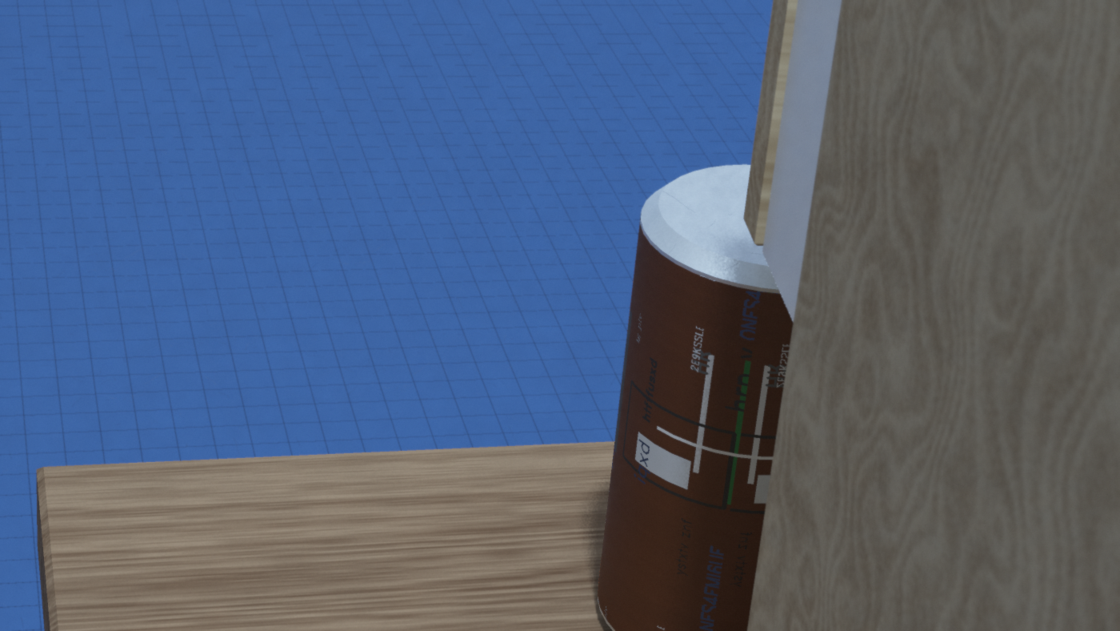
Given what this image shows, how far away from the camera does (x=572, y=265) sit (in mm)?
2623

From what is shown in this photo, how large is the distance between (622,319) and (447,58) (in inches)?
26.70

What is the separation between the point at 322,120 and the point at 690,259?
2321mm

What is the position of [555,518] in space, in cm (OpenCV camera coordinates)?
(-0.1, 5.8, 71.5)

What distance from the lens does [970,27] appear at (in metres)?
0.347

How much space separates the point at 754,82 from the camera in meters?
3.109

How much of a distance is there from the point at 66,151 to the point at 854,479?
8.000 ft

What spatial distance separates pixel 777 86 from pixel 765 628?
0.118 meters

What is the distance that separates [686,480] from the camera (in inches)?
24.59

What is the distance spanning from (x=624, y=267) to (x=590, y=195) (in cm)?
17.3

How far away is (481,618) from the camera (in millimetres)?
669

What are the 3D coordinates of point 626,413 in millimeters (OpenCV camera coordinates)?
(17, 25, 638)

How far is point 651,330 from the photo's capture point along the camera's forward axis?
0.618 metres

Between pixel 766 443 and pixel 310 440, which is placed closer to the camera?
pixel 766 443

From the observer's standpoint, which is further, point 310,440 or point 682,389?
point 310,440

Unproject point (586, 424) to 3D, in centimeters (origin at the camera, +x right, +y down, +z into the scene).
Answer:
(2.5, 10.1, 233.8)

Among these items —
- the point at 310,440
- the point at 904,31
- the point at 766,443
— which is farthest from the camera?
the point at 310,440

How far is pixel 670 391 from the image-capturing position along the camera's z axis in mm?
618

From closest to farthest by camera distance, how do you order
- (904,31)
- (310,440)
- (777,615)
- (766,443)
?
(904,31) < (777,615) < (766,443) < (310,440)

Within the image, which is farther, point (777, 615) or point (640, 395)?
point (640, 395)

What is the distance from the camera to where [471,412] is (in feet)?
7.669

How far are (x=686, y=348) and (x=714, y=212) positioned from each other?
0.036 m

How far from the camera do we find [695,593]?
63.7 centimetres
